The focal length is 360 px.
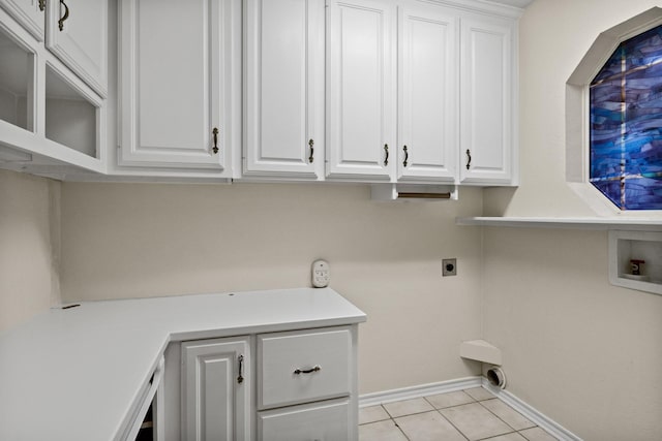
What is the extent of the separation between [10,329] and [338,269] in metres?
1.49

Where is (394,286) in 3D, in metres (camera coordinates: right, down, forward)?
(0.40, 0.42, 2.29)

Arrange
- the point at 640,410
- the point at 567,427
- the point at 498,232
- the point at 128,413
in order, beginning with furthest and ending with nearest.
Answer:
1. the point at 498,232
2. the point at 567,427
3. the point at 640,410
4. the point at 128,413

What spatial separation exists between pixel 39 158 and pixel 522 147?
227 cm

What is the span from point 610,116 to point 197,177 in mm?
2027

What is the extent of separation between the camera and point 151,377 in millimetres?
1078

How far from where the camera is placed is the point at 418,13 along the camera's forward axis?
1920 millimetres

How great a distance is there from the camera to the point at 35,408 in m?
0.81

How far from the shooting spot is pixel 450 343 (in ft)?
7.98

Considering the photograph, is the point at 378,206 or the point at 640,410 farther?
the point at 378,206

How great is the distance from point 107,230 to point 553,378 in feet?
8.11

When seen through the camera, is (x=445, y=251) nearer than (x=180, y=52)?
No

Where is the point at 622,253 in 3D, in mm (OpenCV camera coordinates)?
(1314, 149, 1641)

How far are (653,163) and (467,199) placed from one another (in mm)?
981

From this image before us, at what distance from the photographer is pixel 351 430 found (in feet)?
4.97

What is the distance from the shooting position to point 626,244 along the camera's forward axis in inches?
64.2

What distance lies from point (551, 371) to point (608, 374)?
327mm

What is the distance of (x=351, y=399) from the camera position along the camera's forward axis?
1.53m

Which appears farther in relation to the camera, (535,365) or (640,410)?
(535,365)

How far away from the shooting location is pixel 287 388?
1.44m

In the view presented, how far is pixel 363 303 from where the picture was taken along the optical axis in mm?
2223

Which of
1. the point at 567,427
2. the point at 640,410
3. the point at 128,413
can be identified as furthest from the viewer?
the point at 567,427

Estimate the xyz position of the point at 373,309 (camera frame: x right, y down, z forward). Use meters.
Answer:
(0.27, 0.55, 2.25)
